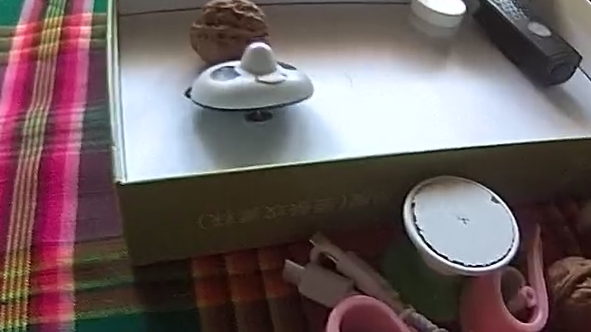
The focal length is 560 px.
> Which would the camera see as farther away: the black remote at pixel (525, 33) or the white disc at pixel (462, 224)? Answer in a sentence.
Between the black remote at pixel (525, 33) and the white disc at pixel (462, 224), the one lying at greater depth is the black remote.
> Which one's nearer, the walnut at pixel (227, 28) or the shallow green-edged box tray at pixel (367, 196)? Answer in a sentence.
The walnut at pixel (227, 28) and the shallow green-edged box tray at pixel (367, 196) differ in depth, and the closer of them is the shallow green-edged box tray.
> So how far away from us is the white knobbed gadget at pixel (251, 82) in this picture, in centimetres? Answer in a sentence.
The camera sees the white knobbed gadget at pixel (251, 82) at a depth of 18.4cm.
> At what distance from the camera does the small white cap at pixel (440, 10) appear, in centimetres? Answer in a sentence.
Looking through the camera, the small white cap at pixel (440, 10) is about 25.7cm away.
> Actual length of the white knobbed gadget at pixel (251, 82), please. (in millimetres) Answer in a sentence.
The overall length of the white knobbed gadget at pixel (251, 82) works out to 40mm.
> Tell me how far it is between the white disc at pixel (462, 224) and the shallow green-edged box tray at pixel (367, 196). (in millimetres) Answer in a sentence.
The Euclidean distance from the white disc at pixel (462, 224) to the shallow green-edged box tray at pixel (367, 196) measures 29mm.
